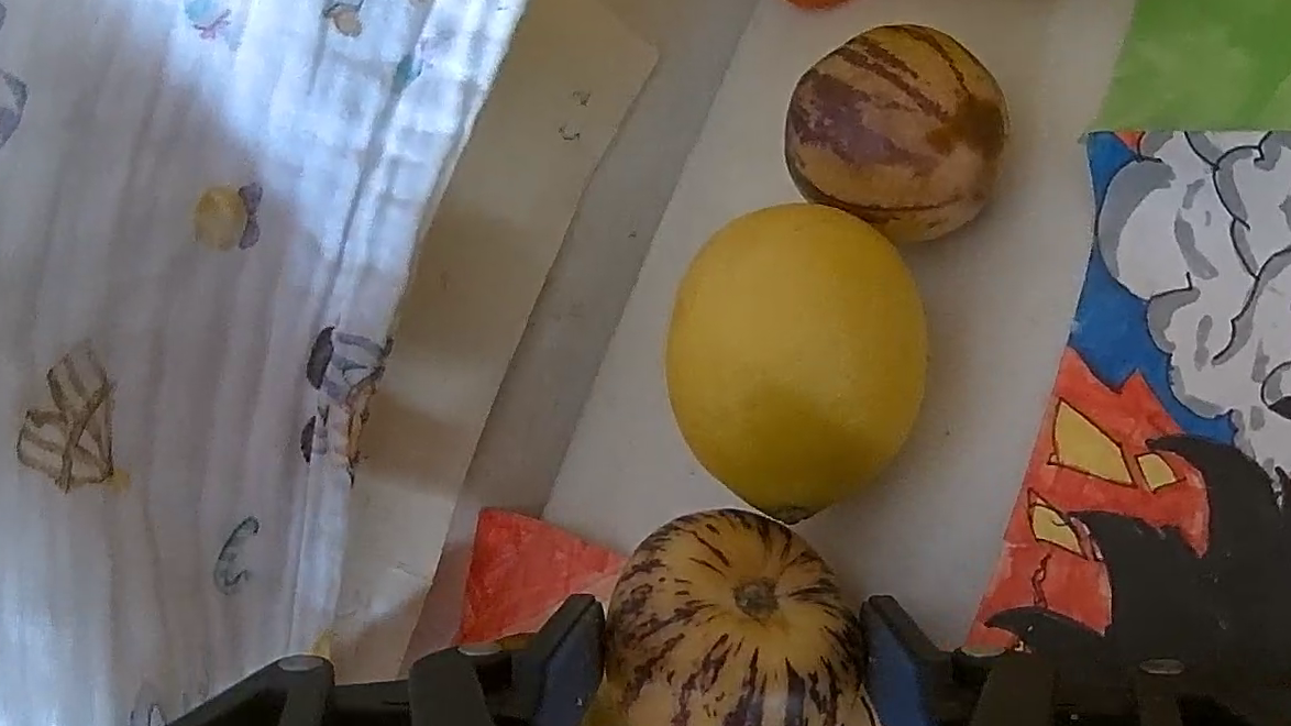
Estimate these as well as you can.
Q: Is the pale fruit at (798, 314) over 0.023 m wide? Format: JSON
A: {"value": true}
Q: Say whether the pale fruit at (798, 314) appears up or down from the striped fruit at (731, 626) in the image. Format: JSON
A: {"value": "up"}
